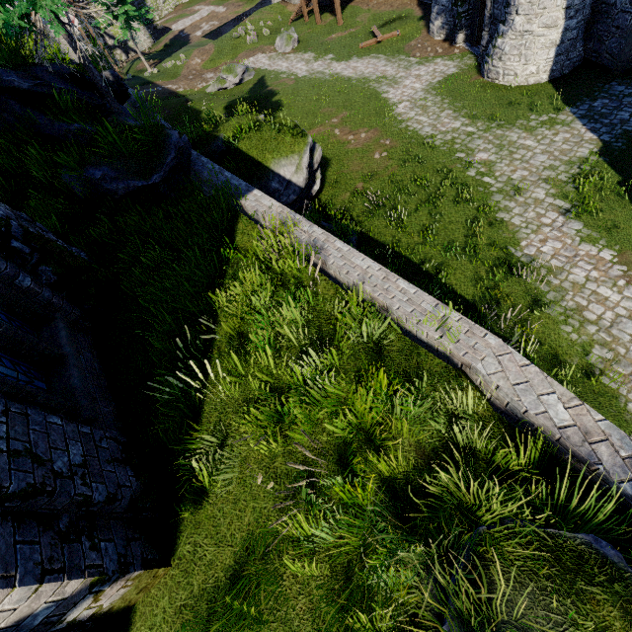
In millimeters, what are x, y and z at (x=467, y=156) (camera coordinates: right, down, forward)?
(6599, -6943, 13758)

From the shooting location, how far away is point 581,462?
328 centimetres

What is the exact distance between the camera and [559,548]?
101 inches

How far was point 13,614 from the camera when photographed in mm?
2217

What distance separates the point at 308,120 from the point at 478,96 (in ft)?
31.0

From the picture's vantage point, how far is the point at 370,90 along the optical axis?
19656 mm

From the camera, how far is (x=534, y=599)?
7.94 ft

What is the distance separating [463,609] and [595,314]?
31.1 feet

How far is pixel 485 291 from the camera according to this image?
32.6ft

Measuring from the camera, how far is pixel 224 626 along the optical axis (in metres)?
2.91

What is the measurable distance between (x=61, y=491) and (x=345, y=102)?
22.9 meters

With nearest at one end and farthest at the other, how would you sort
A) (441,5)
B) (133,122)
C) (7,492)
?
(7,492) < (133,122) < (441,5)

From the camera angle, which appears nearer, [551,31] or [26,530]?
[26,530]

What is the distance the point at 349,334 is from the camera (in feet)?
14.2

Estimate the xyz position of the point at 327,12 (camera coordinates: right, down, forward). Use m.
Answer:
(1.07, -28.51, 29.67)

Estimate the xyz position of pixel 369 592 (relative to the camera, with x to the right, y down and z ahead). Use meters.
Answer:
(0.50, 2.59, 2.96)

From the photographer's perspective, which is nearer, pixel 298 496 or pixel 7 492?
pixel 7 492

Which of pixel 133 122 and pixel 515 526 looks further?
pixel 133 122

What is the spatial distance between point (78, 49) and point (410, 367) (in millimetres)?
10258

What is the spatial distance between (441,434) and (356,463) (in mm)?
999

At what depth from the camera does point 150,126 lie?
754cm

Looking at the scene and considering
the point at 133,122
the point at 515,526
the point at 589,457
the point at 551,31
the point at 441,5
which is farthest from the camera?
the point at 441,5

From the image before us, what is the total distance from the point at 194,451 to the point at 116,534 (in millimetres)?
1106
